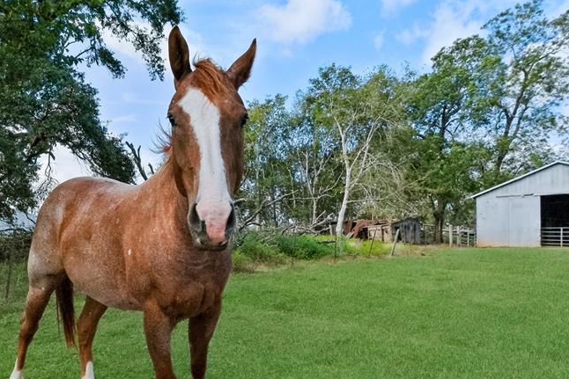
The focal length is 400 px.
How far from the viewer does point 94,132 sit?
11791 mm

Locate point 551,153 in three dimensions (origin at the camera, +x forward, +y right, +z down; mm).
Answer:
(31220, 19326, -2438)

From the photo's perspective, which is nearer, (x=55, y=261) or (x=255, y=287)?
(x=55, y=261)

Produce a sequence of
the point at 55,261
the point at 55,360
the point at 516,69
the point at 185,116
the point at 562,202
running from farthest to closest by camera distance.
the point at 516,69, the point at 562,202, the point at 55,360, the point at 55,261, the point at 185,116

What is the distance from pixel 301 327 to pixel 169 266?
3475mm

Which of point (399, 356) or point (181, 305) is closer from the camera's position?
point (181, 305)

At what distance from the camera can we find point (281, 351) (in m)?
4.19

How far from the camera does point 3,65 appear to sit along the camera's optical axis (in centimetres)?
609

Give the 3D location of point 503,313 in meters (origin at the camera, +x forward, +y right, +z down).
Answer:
(5.85, 3.12, 1.80)

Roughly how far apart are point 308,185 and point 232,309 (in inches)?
788

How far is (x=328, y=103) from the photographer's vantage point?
81.5 feet

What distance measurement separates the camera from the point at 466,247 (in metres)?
22.1

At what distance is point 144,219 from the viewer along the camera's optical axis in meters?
2.23

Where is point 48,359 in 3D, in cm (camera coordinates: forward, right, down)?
(369, -237, 170)

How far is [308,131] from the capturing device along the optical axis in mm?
28215

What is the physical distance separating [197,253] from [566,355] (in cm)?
412

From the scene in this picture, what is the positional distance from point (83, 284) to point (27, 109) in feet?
31.9

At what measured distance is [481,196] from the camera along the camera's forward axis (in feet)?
76.4

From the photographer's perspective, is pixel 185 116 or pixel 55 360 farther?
pixel 55 360

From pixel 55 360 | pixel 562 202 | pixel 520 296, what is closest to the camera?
pixel 55 360

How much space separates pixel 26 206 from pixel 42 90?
11.1ft

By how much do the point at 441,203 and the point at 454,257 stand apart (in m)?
14.9

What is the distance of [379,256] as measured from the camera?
14.7 meters
